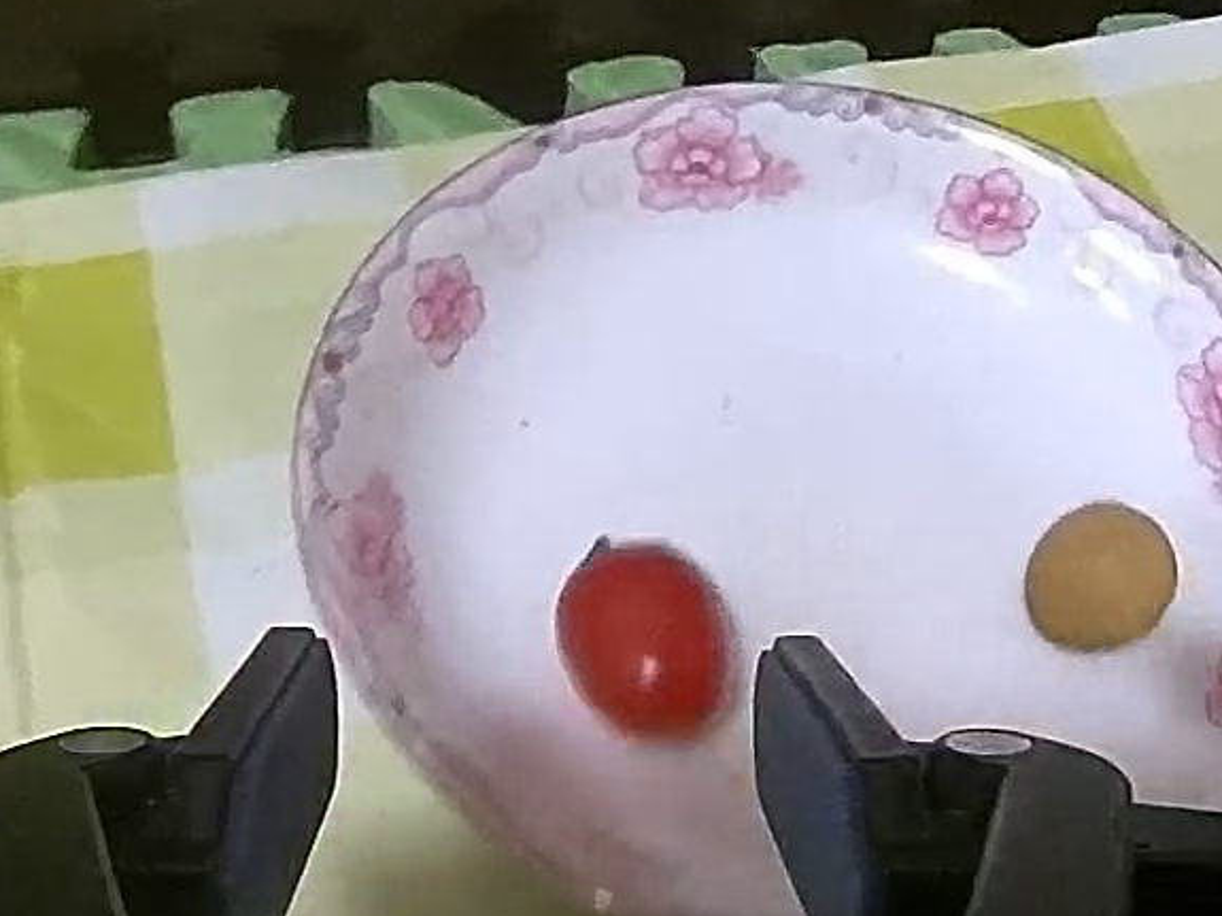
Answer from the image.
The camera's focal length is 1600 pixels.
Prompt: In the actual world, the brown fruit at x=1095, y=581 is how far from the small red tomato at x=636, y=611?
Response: I get 0.081m.

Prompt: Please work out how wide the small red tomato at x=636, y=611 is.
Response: Around 0.027m, I'd say.

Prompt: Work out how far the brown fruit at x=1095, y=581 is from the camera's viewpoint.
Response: Maybe 0.259m.

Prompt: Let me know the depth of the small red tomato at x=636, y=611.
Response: Estimated at 0.245m.

